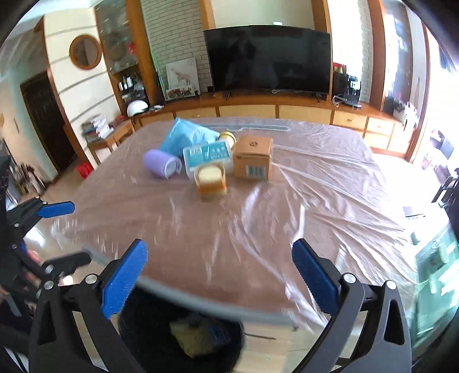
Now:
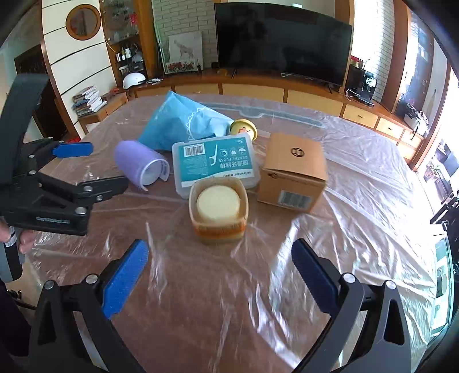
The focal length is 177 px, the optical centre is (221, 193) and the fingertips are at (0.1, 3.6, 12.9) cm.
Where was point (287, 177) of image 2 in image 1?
[247, 157]
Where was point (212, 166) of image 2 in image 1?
[206, 158]
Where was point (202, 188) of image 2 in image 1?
[201, 167]
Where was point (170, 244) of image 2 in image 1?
[184, 203]
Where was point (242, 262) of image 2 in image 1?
[226, 207]
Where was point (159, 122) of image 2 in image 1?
[172, 138]
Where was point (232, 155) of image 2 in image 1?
[217, 151]
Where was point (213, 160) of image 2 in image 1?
[206, 155]
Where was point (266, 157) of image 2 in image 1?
[236, 149]
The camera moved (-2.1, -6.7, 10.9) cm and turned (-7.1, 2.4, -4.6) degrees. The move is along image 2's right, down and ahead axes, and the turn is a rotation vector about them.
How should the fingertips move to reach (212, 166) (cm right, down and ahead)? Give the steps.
In image 1: (206, 158)
Lens distortion: small
With the camera's turn undone = (206, 158) rotated by (7.1, -2.4, 4.6) degrees = (202, 133)
Parallax in y = 133 - 166 = -33 px
Pixels from centre = 133 - 193 = -60 px
Depth = (focal length × move down - pixels from centre × move ahead) / parallax = (177 × (-6.7) - (-60) × 10.9) / (-33) = (-1185.9 - (-654)) / (-33) = -531.9 / (-33) = 16.1 cm
Right of the camera = (x - centre x) × depth / focal length = (212 - 221) × 16.1 / 177 = -0.8 cm
Down from the camera = (y - centre y) × depth / focal length = (166 - 193) × 16.1 / 177 = -2.5 cm
Offset = (right, down, depth) - fingertips = (-0.8, -2.5, 16.1) - (0.1, 3.6, 12.9) = (-0.9, -6.1, 3.2) cm
Between the fingers? no
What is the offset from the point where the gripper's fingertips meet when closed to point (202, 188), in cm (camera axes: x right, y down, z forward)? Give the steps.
In image 1: (201, 167)
Lens distortion: small
With the camera's turn undone = (201, 167) rotated by (7.1, -2.4, 4.6) degrees = (196, 142)
Parallax in y = 142 - 188 = -46 px
Pixels from centre = 142 - 193 = -51 px
Depth = (focal length × move down - pixels from centre × move ahead) / parallax = (177 × (-6.7) - (-51) × 10.9) / (-46) = (-1185.9 - (-555.9)) / (-46) = -630 / (-46) = 13.7 cm
Right of the camera = (x - centre x) × depth / focal length = (202 - 221) × 13.7 / 177 = -1.5 cm
Down from the camera = (y - centre y) × depth / focal length = (188 - 193) × 13.7 / 177 = -0.4 cm
Offset = (right, down, depth) - fingertips = (-1.5, -0.4, 13.7) - (0.1, 3.6, 12.9) = (-1.6, -4.0, 0.8) cm
Between the fingers? no
